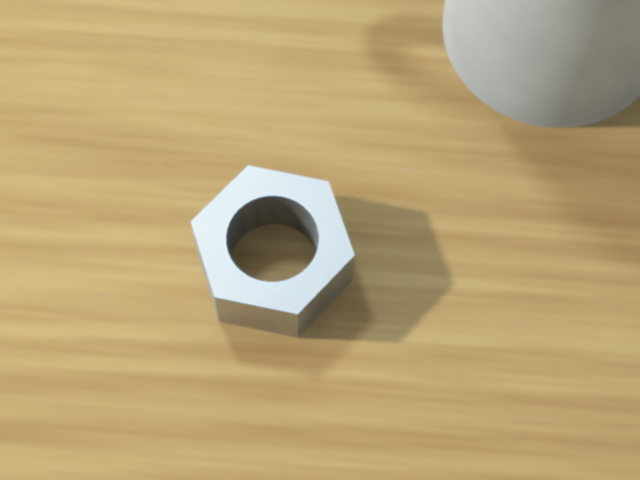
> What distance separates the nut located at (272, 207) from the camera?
Around 16 inches
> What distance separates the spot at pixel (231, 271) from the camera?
Around 15 inches
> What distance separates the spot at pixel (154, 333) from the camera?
Around 16 inches
